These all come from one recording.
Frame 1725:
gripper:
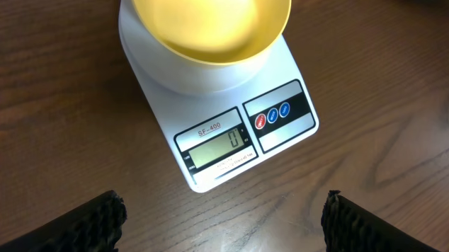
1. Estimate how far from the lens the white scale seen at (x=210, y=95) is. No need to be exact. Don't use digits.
Two hundred twenty millimetres.
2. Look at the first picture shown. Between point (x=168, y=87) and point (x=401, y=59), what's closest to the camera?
Point (x=168, y=87).
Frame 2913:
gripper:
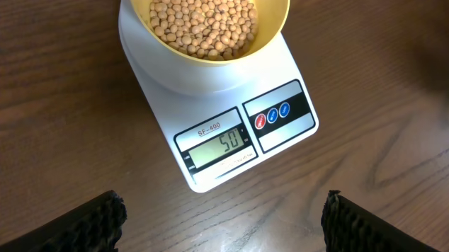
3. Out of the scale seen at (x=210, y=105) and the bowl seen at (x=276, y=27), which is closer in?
The bowl.
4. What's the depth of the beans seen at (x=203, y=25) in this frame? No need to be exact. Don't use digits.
One hundred ninety-nine millimetres.
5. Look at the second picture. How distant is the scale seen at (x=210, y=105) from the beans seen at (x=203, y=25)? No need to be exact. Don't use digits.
Seventy-one millimetres.
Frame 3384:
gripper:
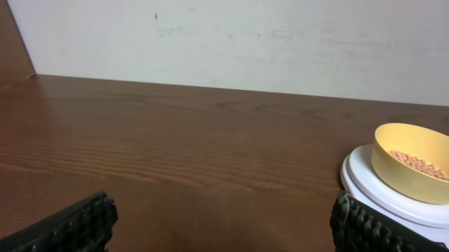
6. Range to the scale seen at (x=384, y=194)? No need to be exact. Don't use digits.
Two hundred seventy-two millimetres.
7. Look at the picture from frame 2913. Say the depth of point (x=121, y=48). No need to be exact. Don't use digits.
Two hundred thirty-three millimetres.
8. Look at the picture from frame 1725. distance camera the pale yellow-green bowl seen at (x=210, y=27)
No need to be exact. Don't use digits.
Two hundred three millimetres.
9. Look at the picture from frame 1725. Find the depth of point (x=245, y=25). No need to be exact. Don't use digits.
Two hundred eleven millimetres.
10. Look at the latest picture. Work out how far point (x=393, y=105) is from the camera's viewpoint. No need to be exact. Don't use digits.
Five hundred seventy-four millimetres.
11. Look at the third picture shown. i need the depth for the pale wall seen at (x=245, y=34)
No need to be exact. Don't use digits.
Five hundred forty-one millimetres.
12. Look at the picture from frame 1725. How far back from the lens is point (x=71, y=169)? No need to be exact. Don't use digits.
Two hundred fifteen millimetres.
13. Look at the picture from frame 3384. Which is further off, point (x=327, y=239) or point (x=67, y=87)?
Point (x=67, y=87).
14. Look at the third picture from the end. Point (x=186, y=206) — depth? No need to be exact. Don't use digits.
Two hundred thirty millimetres.
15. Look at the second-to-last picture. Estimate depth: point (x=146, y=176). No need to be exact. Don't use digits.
Two hundred twenty-six millimetres.
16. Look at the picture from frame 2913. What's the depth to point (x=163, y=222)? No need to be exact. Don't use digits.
Two hundred twenty-five millimetres.
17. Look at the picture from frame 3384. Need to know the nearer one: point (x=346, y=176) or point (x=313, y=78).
Point (x=346, y=176).
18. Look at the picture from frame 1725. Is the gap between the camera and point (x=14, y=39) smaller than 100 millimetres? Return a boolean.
False
